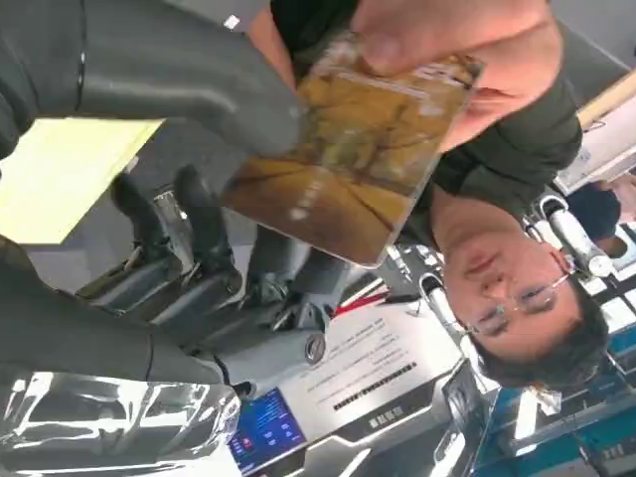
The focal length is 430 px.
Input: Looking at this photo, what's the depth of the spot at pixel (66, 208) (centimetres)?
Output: 63.1 centimetres
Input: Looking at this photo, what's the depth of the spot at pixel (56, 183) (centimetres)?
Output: 57.8 centimetres
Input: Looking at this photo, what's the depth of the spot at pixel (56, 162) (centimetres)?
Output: 54.6 centimetres
